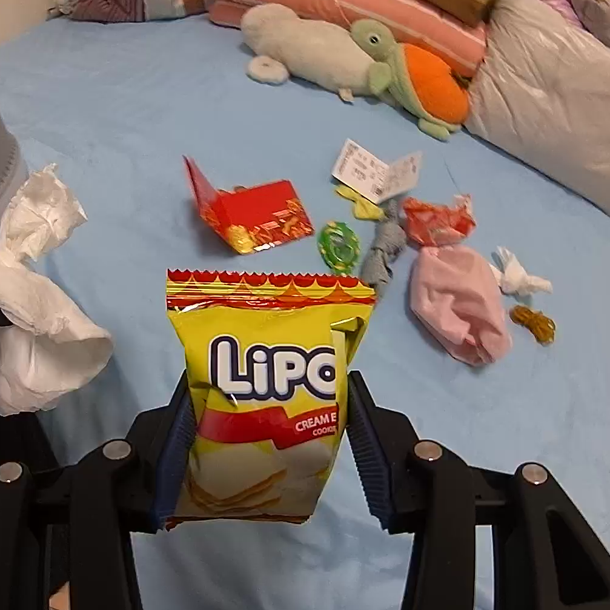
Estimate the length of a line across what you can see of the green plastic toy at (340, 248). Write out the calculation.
Actual size ≈ 4.6 cm
Endpoints: (318, 248), (360, 248)
Size in pixels = 360 − 318 = 42 px
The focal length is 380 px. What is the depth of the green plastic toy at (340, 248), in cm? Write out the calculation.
Distance from the camera = focal length × actual size ÷ size in pixels = 380 × 4.6 ÷ 42 = 41.6 cm
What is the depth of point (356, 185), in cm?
45.6
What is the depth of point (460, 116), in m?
0.540
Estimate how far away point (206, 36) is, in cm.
67.9
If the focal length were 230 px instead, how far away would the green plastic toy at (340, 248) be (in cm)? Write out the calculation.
Distance from the camera = focal length × actual size ÷ size in pixels = 230 × 4.6 ÷ 42 = 25.2 cm
